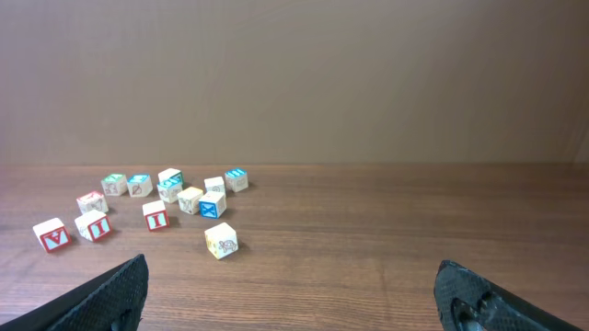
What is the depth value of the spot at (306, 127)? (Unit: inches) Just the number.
24.2
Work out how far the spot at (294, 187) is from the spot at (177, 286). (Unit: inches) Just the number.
10.6
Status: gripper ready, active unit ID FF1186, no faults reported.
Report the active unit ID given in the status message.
The active unit ID is FF1186.
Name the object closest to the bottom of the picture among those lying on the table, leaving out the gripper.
a cream-coloured cube
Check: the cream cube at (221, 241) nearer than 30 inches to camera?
Yes
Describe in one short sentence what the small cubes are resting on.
The small cubes are on the brown wooden surface.
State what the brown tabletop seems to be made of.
wood
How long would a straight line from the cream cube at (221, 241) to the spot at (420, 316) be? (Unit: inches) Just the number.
9.2
